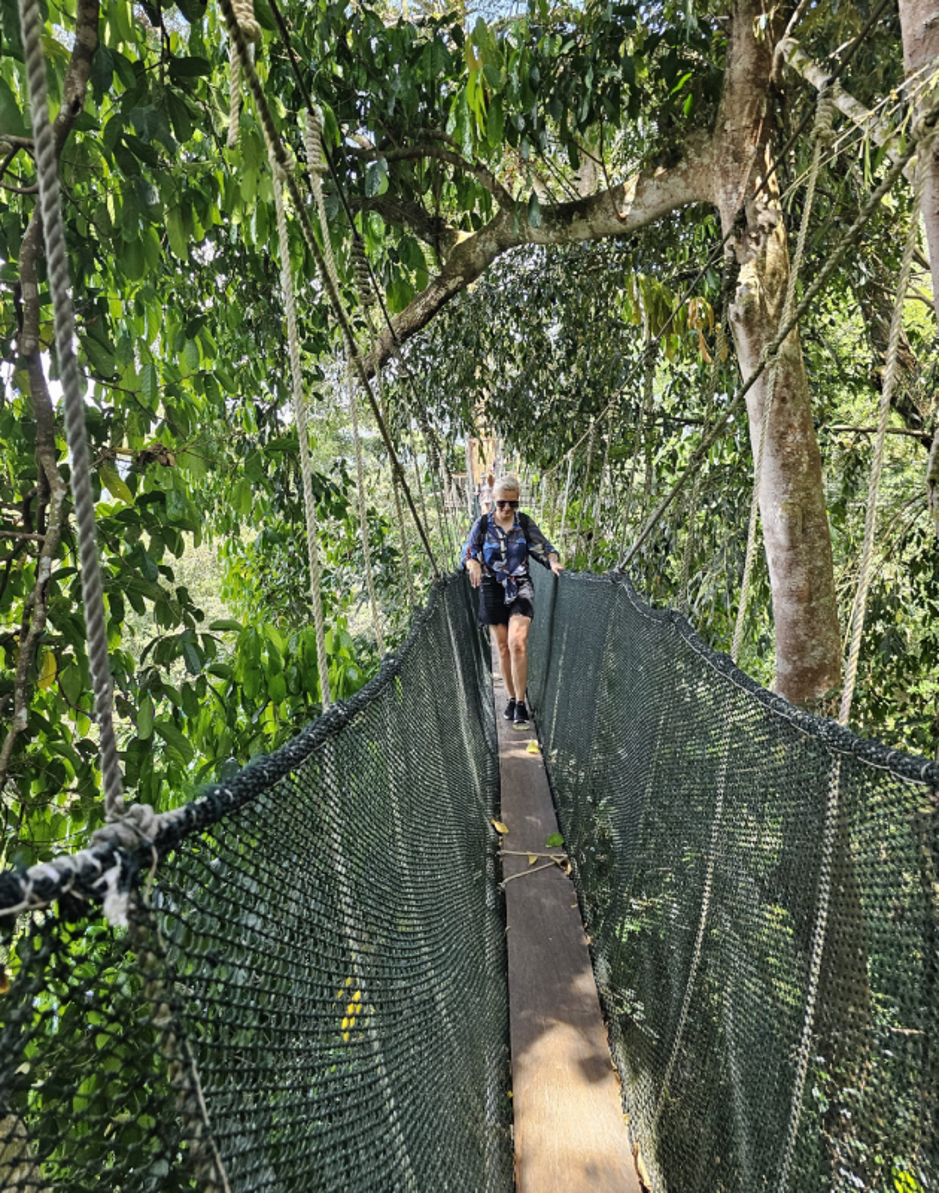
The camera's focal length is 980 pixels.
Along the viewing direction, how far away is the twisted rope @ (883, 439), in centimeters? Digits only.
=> 292.1
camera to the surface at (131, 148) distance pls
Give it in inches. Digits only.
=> 118.0
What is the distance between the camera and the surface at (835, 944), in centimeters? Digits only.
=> 255.7
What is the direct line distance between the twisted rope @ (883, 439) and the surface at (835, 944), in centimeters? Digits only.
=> 145.5
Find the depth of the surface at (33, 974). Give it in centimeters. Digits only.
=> 194.4
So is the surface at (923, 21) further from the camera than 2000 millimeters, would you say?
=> Yes
